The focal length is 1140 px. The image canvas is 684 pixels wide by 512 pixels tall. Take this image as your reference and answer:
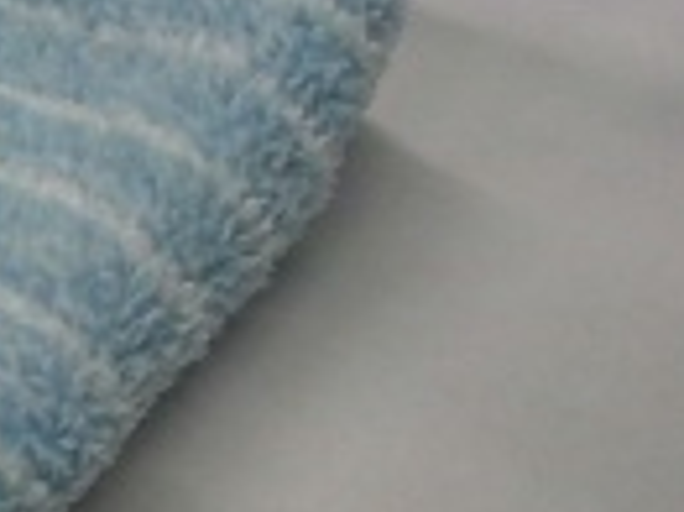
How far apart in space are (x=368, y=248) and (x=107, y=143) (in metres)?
0.040

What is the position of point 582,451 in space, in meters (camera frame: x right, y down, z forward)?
(0.027, 0.023, 0.137)

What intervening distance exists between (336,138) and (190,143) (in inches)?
0.73

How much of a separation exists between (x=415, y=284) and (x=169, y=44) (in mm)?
44

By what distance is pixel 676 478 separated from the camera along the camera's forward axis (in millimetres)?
134

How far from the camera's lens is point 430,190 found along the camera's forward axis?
6.45 inches

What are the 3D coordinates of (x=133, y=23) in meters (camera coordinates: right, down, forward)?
(-0.028, -0.030, 0.149)

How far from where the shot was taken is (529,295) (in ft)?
0.497

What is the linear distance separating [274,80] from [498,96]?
0.047m

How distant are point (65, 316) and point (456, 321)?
0.051m

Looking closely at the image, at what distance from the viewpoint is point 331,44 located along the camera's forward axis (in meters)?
0.141

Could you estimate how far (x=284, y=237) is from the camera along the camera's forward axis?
0.140 m

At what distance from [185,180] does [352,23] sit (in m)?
0.028

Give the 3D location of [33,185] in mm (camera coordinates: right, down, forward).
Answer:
(-38, -9, 136)

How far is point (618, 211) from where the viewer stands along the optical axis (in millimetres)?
159

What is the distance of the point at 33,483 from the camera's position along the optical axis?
0.117 metres

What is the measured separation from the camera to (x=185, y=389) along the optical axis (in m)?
0.145

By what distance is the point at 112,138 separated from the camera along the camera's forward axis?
0.453ft
